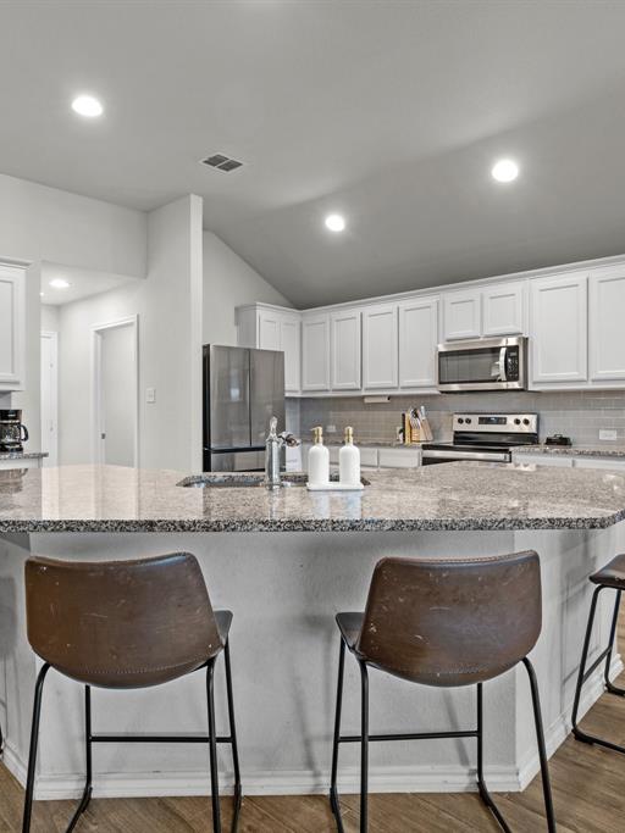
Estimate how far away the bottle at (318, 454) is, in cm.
205.5
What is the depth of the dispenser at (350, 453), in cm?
197.1
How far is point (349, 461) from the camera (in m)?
1.935
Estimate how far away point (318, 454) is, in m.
2.017
